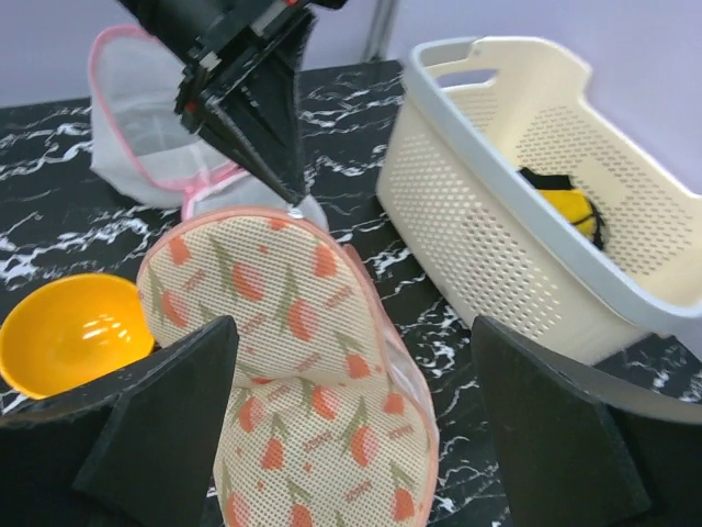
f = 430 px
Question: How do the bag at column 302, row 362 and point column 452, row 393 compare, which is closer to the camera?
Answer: The bag at column 302, row 362.

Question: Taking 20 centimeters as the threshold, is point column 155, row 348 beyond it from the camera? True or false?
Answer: True

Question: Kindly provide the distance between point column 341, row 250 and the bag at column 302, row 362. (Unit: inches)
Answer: Roughly 3.4 inches.

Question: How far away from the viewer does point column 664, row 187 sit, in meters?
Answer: That's 0.498 meters.

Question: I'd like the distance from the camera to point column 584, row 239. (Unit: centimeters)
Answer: Approximately 32.8 centimeters.

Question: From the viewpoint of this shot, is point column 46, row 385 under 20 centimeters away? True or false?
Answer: False

